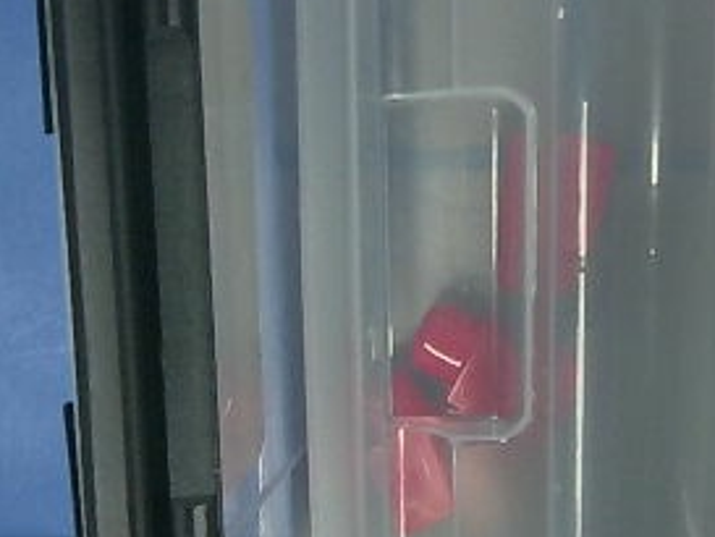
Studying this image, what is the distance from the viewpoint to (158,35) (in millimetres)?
290

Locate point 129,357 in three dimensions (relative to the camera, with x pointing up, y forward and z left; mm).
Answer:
(-21, 300, 54)

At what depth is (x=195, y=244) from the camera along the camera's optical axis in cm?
30.1

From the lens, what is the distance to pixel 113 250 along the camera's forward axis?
0.962 ft

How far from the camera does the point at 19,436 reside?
490mm

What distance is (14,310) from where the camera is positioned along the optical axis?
1.579 ft

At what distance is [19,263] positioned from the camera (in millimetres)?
478

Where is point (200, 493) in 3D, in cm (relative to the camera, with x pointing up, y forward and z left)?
(-5.7, 31.5, 3.9)

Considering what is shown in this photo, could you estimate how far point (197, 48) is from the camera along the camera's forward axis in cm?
29.4

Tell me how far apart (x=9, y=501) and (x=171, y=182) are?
0.808 ft

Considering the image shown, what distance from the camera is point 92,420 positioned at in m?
0.302

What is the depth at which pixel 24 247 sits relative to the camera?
0.476 m

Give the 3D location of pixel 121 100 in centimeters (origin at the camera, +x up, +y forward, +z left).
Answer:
(3.8, 28.8, 5.4)
